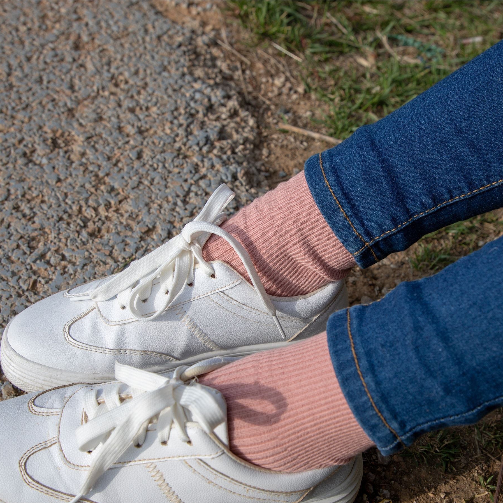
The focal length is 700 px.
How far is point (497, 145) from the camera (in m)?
0.442
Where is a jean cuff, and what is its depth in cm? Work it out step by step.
Position in the image: (359, 384)
Endpoints: (330, 317), (389, 454)
Size in the image = √((389 − 330)² + (454 − 317)²) = 149 px
Real size ≈ 8.3 cm
Depth = focal length × real size / size in the image = 700 × 8.3 / 149 = 39.0 cm
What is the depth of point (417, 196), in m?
0.460
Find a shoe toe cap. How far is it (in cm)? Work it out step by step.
Position in the image: (50, 334)
Endpoints: (18, 314), (103, 364)
Size in the image = √((103 − 18)² + (364 − 314)²) = 99 px
Real size ≈ 7.2 cm
Depth = focal length × real size / size in the image = 700 × 7.2 / 99 = 50.9 cm
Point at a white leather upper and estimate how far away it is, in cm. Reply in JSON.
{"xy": [131, 485], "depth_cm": 44.9}
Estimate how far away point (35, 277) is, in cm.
61.0
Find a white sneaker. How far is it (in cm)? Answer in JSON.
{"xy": [132, 465], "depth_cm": 44.5}
